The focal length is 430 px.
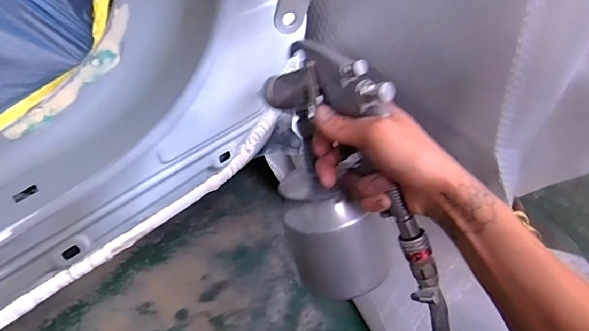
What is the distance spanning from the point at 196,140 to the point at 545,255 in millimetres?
327

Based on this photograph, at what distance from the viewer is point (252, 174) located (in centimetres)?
94.1

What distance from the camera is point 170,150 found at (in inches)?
16.77

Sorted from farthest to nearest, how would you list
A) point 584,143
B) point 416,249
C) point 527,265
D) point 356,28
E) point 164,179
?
point 356,28 → point 584,143 → point 164,179 → point 416,249 → point 527,265

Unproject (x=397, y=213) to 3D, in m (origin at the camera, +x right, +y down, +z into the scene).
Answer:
(0.089, 0.041, 0.367)

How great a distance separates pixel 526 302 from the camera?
1.001 feet

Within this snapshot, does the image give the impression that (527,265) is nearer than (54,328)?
Yes

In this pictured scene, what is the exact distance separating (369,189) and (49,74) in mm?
314

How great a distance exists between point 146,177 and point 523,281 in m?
0.342

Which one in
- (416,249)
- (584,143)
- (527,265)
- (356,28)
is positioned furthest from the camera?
(356,28)

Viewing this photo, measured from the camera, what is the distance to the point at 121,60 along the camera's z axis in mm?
415

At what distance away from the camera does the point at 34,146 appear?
1.279 ft

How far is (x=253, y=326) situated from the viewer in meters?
0.688

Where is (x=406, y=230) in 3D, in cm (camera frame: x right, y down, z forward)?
(9.7, 5.7, 36.9)

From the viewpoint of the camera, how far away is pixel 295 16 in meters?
0.353

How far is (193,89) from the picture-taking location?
0.408m

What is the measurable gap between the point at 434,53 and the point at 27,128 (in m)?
0.475

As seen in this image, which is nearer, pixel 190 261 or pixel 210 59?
pixel 210 59

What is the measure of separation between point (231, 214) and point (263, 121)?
0.398m

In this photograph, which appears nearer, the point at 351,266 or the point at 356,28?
the point at 351,266

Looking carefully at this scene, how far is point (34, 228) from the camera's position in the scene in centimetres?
36.3

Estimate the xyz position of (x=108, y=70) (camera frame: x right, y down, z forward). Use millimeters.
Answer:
(-180, -93, 413)

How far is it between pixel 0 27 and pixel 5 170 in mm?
127
